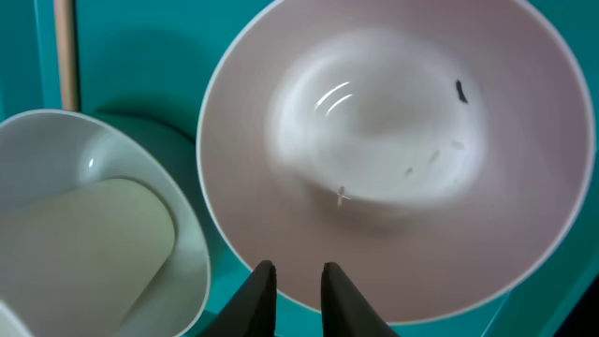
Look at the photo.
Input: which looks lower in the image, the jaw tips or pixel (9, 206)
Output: the jaw tips
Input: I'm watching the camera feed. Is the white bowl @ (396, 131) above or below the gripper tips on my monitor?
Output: above
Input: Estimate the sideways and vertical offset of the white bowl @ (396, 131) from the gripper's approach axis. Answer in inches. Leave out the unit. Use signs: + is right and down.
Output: (1.7, -1.2)
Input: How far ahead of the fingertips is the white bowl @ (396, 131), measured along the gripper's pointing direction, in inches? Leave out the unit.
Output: 2.2
